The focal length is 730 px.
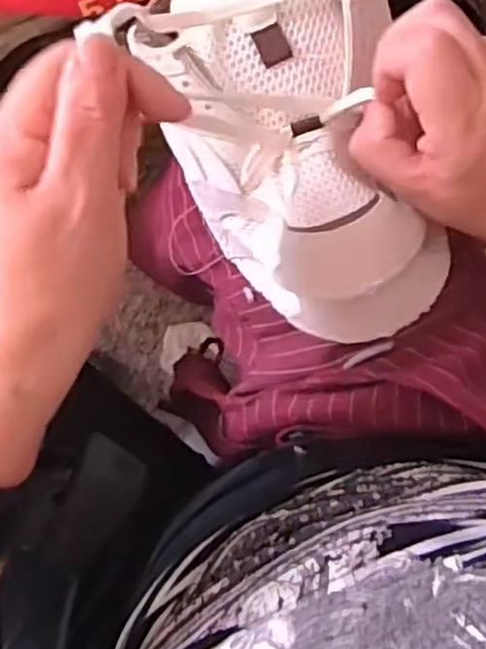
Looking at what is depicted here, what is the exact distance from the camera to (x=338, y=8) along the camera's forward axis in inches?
13.84

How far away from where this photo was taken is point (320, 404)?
16.02 inches

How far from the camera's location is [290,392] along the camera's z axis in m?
0.422

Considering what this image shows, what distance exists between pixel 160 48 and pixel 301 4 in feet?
0.242

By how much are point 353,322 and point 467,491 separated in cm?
10.3

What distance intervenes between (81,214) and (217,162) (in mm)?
153

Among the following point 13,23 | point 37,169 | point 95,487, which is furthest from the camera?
point 13,23

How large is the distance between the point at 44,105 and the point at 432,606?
0.224 meters

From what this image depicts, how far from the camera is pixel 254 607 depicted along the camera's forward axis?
32.5 cm

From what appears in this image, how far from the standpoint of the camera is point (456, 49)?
0.302 meters

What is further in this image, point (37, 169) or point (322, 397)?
point (322, 397)

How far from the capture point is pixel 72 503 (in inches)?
12.61

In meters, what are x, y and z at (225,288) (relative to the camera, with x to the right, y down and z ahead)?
(-0.011, -0.022, 0.443)

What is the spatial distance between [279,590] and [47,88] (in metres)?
0.230

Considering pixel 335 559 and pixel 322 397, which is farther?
pixel 322 397

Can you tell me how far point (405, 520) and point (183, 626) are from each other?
0.386 ft

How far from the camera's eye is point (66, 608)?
1.384ft

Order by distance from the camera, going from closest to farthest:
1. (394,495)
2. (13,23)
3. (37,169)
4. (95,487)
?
(37,169) → (95,487) → (394,495) → (13,23)

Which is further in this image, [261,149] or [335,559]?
[261,149]

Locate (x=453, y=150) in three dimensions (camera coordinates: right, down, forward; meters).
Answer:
(0.093, -0.077, 0.317)

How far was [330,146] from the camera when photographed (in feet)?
1.176

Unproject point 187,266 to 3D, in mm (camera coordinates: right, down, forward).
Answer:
(-35, -37, 456)

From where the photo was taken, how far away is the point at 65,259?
0.253 meters
